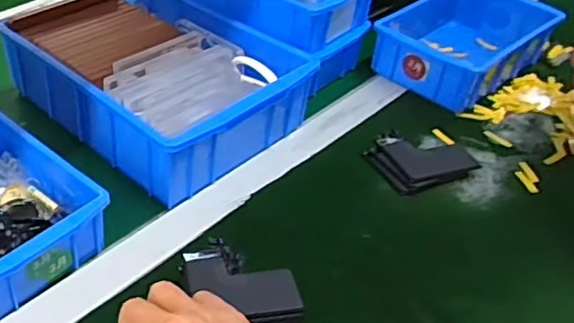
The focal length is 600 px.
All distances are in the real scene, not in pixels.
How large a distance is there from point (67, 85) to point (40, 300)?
0.713 ft

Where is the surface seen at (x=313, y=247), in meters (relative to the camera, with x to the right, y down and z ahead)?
(0.020, 0.074, 0.538)

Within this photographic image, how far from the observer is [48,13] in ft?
2.126

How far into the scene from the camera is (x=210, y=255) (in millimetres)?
459

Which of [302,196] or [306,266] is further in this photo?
[302,196]

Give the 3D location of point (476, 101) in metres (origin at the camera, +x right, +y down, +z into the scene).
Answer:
(0.208, -0.068, 0.735)

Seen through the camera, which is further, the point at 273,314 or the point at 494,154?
the point at 494,154

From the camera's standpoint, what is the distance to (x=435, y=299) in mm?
500

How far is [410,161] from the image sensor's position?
622 mm

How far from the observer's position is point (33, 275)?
16.98 inches

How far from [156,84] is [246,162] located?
11.9 cm

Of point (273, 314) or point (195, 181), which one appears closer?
point (273, 314)

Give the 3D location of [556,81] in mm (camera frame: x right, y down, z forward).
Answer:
(327, -100, 827)

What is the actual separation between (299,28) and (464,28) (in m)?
0.329

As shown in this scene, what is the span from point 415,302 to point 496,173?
0.212 meters

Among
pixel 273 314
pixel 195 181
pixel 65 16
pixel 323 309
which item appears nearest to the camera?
pixel 273 314

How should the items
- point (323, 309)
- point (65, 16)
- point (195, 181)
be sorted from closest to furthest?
point (323, 309) < point (195, 181) < point (65, 16)

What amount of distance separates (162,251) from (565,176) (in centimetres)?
39.4

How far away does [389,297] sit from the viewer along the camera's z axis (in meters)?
0.498

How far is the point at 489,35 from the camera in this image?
0.847 meters

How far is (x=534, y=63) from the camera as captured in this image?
2.712 feet

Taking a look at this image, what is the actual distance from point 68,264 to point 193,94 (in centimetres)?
19.7

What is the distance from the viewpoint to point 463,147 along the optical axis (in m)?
0.669
